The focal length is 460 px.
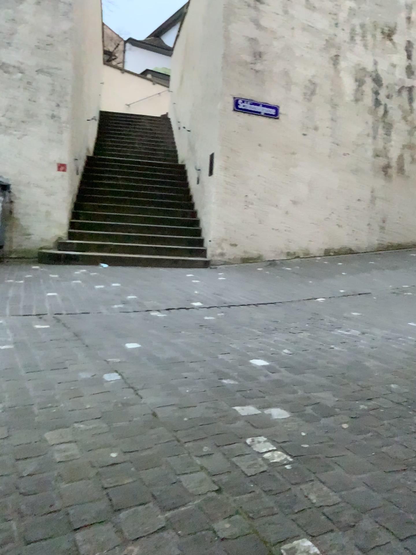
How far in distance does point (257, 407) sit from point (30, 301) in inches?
116

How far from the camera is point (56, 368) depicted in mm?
2307

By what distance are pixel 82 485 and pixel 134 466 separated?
0.57ft

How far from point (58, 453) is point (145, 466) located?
11.3 inches

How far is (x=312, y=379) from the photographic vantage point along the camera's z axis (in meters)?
2.34

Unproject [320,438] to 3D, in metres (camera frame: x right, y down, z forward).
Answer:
(0.42, 0.61, 1.71)

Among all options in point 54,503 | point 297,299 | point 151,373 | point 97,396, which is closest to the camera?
point 54,503

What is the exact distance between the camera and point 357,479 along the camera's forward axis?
1442 millimetres

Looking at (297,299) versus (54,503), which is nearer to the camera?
(54,503)

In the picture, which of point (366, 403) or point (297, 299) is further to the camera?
point (297, 299)

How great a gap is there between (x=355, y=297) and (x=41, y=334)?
329cm

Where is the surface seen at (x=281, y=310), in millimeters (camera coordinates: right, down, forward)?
(674, 349, 4172)

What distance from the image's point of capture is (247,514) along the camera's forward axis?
4.07 feet

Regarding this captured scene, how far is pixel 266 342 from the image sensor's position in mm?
3027

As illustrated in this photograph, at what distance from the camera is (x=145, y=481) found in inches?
53.3

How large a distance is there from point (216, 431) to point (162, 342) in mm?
1264

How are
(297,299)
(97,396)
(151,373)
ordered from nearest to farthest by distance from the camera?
(97,396), (151,373), (297,299)

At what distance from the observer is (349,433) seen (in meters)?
1.75

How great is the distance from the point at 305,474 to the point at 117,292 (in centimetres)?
366

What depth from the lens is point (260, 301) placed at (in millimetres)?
4562

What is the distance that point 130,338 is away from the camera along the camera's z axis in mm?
3002

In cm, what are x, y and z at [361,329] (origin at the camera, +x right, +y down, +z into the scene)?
(118, 44, 352)
